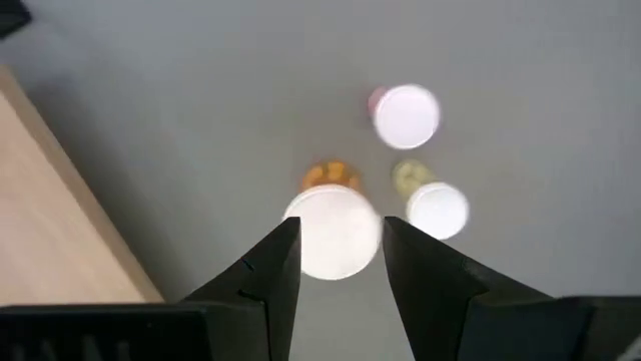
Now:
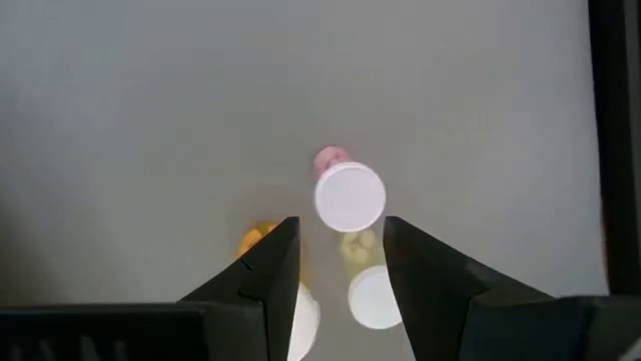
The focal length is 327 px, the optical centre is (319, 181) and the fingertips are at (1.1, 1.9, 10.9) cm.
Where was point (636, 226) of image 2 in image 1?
out of view
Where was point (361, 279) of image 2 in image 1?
[419, 193]
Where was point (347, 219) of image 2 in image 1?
[405, 136]
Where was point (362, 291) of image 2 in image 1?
[420, 203]
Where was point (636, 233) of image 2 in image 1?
out of view
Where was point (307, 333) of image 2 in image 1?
[371, 240]
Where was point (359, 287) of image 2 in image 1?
[417, 200]
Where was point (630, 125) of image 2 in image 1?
out of view
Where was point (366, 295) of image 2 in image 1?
[424, 207]
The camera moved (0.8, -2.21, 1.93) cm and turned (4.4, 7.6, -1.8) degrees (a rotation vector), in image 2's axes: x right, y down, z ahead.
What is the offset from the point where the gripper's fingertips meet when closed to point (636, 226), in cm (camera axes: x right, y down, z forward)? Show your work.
Match in image 1: out of view, so can't triangulate
Estimated depth: about 19.3 cm
Right of the camera: about 19.0 cm
Down from the camera: about 2.7 cm
From the fingertips = (right, down, depth) - fingertips = (19.0, 2.7, 19.3) - (1.1, 1.9, 10.9) = (17.9, 0.8, 8.4) cm
Would closing now pinch that exact spot? no
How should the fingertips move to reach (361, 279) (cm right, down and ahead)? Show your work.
Match in image 1: (419, 193)
Lens distortion: small
Without the rotation = (419, 193) rotated by (-4.4, -7.6, 1.8) degrees = (373, 220)
Shift in y = 220 - 279 = -59 px
Pixels from centre = 220 - 181 = 39 px
Depth = (focal length * move down - pixels from centre * move ahead) / shift = (327 * (-2.21) - 39 * 1.93) / (-59) = (-722.67 - 75.27) / (-59) = -797.94 / (-59) = 13.5 cm
Right of the camera = (x - centre x) * depth / focal length = (361 - 319) * 13.5 / 327 = 1.7 cm
Down from the camera = (y - centre y) * depth / focal length = (279 - 181) * 13.5 / 327 = 4.0 cm
From the fingertips = (right, down, depth) - fingertips = (1.7, 4.0, 13.5) - (1.1, 1.9, 10.9) = (0.6, 2.1, 2.6) cm
Would closing now pinch that exact spot? no
